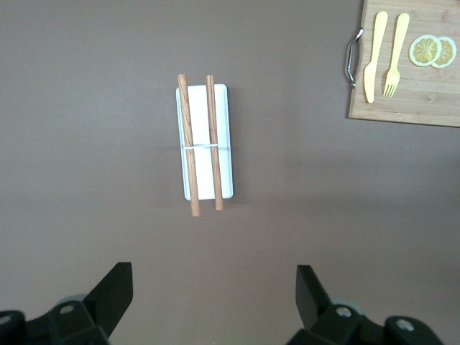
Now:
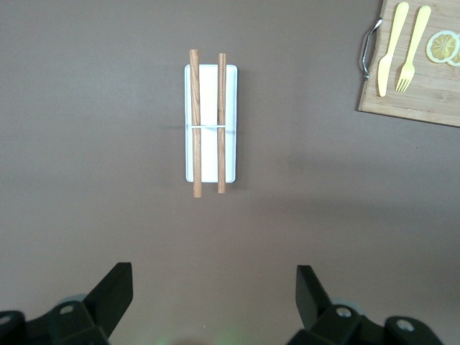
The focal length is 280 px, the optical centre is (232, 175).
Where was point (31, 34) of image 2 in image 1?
[28, 71]
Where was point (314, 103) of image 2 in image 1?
[304, 114]
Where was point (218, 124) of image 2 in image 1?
[211, 143]
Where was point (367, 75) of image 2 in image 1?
[354, 83]
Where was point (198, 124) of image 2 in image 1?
[191, 145]
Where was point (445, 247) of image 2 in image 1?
[449, 247]
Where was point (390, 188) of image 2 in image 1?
[388, 192]
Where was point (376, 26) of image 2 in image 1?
[358, 36]
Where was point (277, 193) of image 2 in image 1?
[276, 205]
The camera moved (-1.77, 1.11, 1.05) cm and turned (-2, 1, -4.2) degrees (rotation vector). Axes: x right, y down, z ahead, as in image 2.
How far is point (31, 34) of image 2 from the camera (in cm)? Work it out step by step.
Same point in image 1: (28, 71)
Lens distortion: small
Corrected for the turn = (28, 71) rotated by (2, -1, 4.2) degrees = (26, 43)
Disparity in y = 43 - 34 = 9 px, too small to triangulate
Estimated depth ≈ 55.1 cm
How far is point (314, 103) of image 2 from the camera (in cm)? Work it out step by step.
Same point in image 1: (304, 114)
Lens distortion: small
Corrected for the turn = (304, 114) rotated by (2, -1, 4.2) degrees = (304, 109)
Disparity in x = 304 - 314 = -10 px
Pixels from centre = 304 - 232 = 72 px
Depth = (focal length · move right - pixels from centre · move ahead) / disparity = (280 · (-1.77) - 72 · 1.05) / (-10) = (-495.6 - 75.6) / (-10) = -571.2 / (-10) = 57.1 cm
